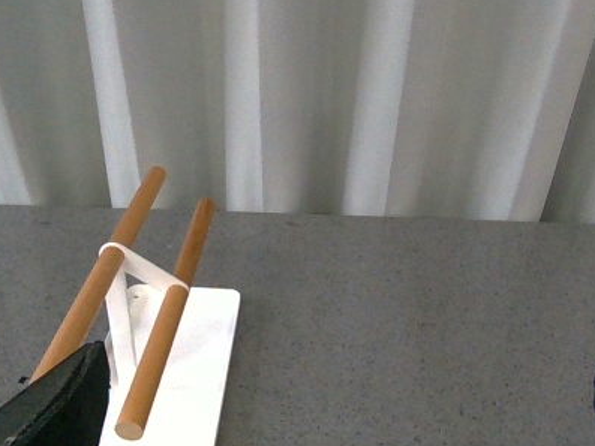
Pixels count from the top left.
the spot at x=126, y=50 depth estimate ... 62.2 cm
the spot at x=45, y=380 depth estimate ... 8.5 cm
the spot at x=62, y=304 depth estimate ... 55.5 cm
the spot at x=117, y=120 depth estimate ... 66.6 cm
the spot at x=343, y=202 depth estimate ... 74.0 cm
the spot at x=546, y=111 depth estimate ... 66.0 cm
